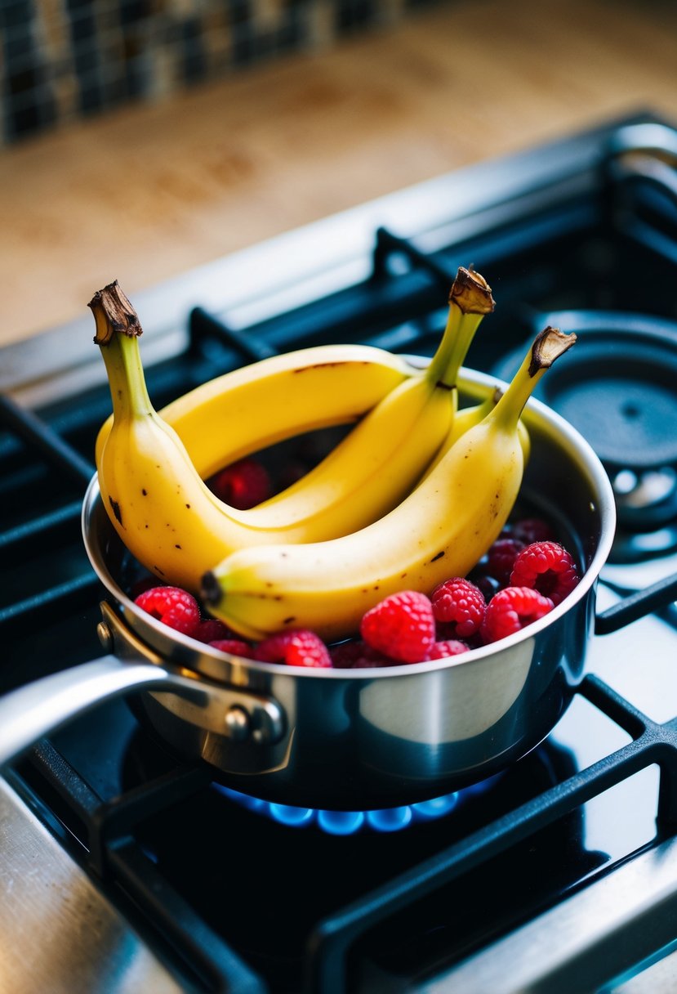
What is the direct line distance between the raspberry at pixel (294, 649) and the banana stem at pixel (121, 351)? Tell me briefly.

13cm

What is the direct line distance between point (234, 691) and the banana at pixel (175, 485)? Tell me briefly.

9cm

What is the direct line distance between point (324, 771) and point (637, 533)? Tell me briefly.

26cm

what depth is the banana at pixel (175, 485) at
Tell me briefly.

The banana at pixel (175, 485) sits about 70cm away.

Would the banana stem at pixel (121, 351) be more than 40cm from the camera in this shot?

Yes

